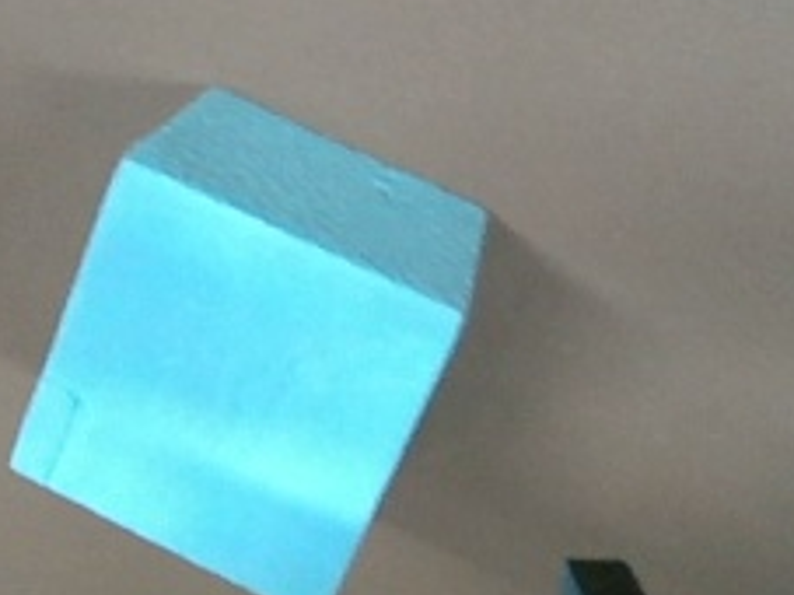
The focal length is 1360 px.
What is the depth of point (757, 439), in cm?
25.7
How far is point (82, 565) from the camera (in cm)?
30.0
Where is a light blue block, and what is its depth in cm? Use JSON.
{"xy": [271, 292], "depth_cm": 21.1}
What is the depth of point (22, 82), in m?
0.28
